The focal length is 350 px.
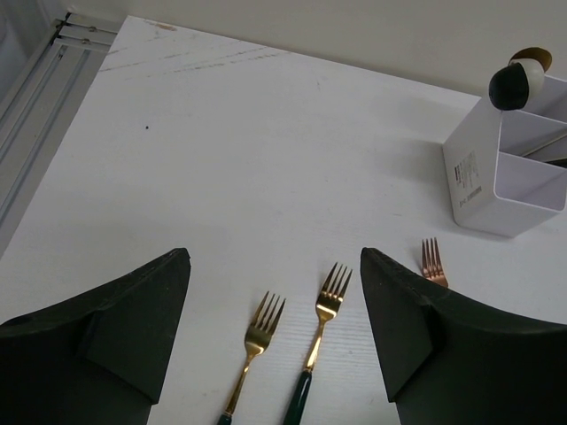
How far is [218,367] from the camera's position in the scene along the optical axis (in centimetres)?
30.1

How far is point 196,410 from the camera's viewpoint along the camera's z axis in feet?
0.92

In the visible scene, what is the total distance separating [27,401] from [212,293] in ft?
0.90

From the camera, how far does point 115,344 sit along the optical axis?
86 millimetres

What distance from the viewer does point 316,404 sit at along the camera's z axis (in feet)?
0.99

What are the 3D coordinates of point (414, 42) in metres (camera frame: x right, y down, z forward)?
(0.195, -0.267, 0.523)

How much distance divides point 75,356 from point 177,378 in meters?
0.25

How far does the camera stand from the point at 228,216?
0.38 m

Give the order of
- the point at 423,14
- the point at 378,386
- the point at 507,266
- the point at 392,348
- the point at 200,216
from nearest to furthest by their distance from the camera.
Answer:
the point at 392,348, the point at 378,386, the point at 200,216, the point at 507,266, the point at 423,14

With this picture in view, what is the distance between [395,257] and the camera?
1.297ft

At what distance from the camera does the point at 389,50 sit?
21.18 inches

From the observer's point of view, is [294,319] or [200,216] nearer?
[294,319]

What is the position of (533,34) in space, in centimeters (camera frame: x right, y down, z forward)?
(36.5, -26.9, 50.6)

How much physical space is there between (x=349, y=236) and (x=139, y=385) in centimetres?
31.9

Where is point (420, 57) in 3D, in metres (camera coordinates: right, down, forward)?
(0.214, -0.253, 0.546)

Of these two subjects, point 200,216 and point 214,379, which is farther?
point 200,216

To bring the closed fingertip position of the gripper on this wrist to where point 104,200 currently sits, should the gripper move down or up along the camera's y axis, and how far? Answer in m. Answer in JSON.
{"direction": "up", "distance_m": 0.034}

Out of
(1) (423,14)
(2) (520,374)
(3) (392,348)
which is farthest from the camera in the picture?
(1) (423,14)

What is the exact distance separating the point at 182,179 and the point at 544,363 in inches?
14.88

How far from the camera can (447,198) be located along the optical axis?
0.46 metres

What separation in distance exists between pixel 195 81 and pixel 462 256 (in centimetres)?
41.1

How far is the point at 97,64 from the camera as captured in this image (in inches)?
18.33

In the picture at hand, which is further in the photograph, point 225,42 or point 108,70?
point 225,42

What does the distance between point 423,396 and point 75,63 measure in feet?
1.82

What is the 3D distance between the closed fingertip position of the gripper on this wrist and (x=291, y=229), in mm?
236

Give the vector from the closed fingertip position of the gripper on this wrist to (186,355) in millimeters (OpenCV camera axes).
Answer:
(-81, 104, 151)

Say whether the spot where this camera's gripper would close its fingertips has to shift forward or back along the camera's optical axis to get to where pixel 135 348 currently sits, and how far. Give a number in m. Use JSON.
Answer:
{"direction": "back", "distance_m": 0.052}
